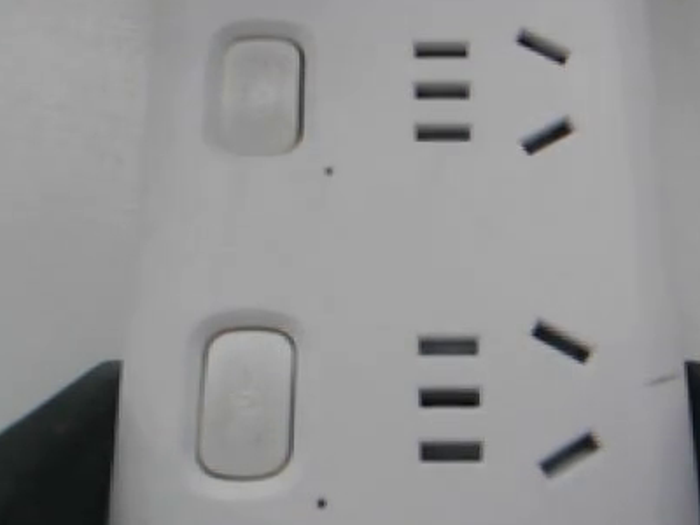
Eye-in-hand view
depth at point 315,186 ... 4.6 inches.
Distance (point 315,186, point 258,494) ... 1.6 inches.
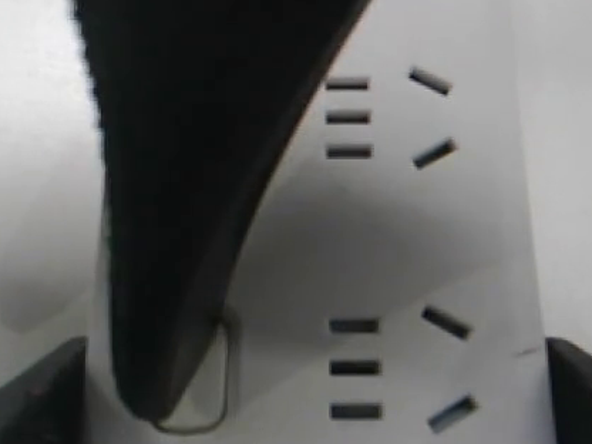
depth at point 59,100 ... 5.9 inches.
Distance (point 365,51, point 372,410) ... 2.5 inches.
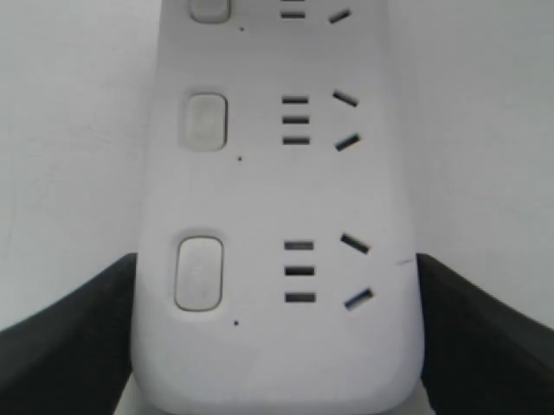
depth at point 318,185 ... 4.6 inches.
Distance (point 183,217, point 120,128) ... 2.0 inches.
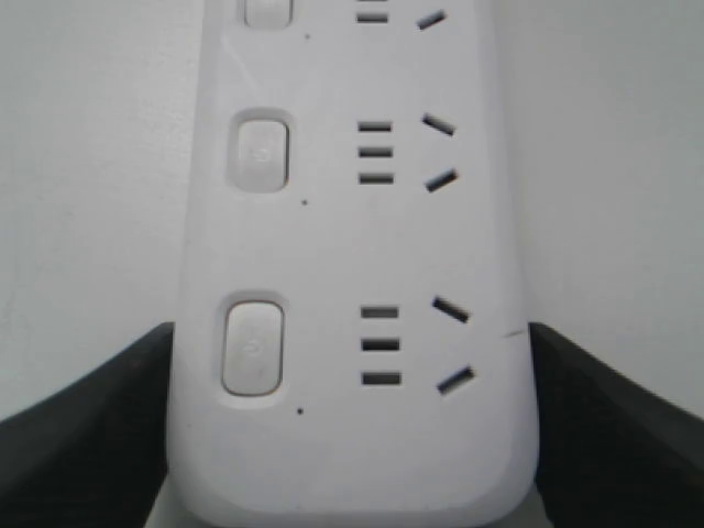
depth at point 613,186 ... 5.9 inches.
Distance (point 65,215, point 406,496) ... 4.2 inches.
